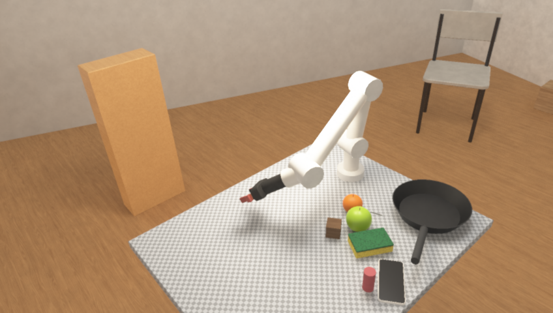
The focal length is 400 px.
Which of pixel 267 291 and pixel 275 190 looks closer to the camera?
pixel 267 291

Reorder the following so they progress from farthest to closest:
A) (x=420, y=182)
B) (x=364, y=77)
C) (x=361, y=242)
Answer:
1. (x=420, y=182)
2. (x=364, y=77)
3. (x=361, y=242)

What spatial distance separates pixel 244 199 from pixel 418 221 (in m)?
0.551

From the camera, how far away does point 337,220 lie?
1.221 meters

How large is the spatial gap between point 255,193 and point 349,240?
12.39 inches

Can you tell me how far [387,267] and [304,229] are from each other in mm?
275

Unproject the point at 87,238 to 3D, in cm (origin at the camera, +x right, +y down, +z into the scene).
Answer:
(-110.7, 48.4, 234.4)

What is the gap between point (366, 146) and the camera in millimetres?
1390

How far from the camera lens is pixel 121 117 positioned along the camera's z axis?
2172mm

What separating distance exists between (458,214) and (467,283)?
2.908 feet

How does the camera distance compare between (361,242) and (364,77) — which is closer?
(361,242)

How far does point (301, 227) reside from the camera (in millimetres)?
1267

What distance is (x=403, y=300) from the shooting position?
1019 mm

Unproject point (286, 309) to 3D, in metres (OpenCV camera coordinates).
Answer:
(0.026, 0.391, 1.022)

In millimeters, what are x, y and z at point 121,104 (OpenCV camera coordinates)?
(-830, -278, 2143)

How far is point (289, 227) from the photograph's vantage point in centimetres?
126.7

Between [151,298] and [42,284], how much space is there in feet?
2.001

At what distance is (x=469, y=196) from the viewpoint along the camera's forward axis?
2.498 m

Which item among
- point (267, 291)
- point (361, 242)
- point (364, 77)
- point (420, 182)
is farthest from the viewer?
point (420, 182)

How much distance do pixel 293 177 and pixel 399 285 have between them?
41.0 cm

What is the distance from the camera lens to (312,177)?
115.2 cm

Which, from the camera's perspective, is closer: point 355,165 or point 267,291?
point 267,291

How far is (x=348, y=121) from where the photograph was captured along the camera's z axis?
1234 mm
